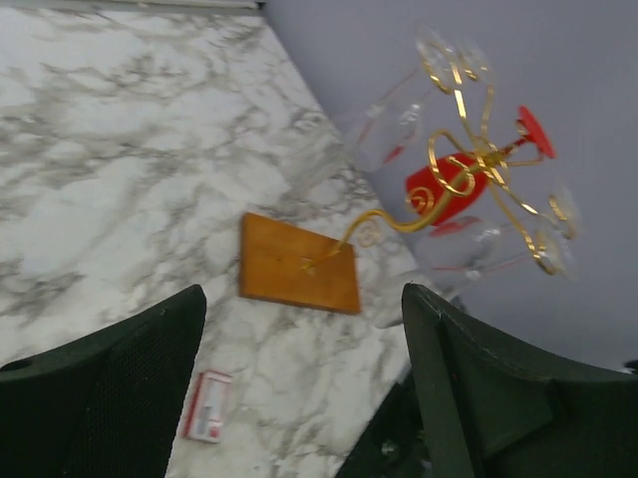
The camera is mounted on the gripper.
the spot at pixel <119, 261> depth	43.2 cm
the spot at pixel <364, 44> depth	75.9 cm
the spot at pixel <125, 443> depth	8.6 cm
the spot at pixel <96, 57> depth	50.9 cm
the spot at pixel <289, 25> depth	83.0 cm
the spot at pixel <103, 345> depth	8.6 cm
